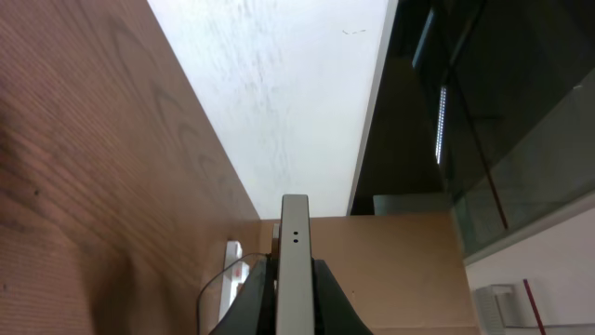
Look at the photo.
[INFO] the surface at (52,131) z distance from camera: 0.273m
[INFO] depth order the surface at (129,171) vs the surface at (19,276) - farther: the surface at (129,171)
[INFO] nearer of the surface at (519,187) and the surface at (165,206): the surface at (165,206)
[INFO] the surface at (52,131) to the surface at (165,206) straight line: 0.229m
